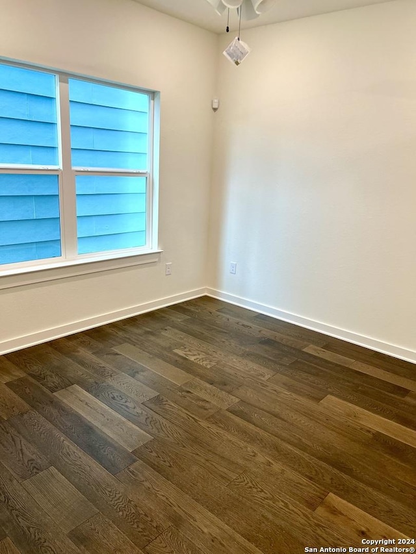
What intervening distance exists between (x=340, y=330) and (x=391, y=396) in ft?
2.97

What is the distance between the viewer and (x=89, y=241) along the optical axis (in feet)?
11.1

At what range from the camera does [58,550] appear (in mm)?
1495

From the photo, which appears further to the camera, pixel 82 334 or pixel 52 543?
pixel 82 334

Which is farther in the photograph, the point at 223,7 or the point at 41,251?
the point at 41,251

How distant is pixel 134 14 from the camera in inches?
124

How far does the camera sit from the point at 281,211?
3717mm

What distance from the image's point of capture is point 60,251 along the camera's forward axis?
3.19 meters

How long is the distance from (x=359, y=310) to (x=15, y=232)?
279 cm

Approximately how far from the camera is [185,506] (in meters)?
1.71

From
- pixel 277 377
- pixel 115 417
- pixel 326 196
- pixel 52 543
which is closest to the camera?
pixel 52 543

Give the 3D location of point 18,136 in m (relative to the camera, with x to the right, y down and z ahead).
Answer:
(-1.32, -0.98, 2.77)

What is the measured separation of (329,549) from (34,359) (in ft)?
7.25

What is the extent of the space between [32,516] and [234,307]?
110 inches

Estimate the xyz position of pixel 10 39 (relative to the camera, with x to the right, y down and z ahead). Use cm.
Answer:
(-125, -150, 252)

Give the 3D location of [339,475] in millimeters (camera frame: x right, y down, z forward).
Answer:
(640, 968, 1938)

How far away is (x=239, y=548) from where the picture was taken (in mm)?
1541

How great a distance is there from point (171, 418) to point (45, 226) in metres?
1.76

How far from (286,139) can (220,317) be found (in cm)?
175

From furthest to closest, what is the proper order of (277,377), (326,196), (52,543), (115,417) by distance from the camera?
(326,196)
(277,377)
(115,417)
(52,543)

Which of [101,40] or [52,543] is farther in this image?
[101,40]

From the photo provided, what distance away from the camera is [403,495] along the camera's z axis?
1834 millimetres

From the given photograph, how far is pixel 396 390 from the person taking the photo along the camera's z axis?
2.74 m
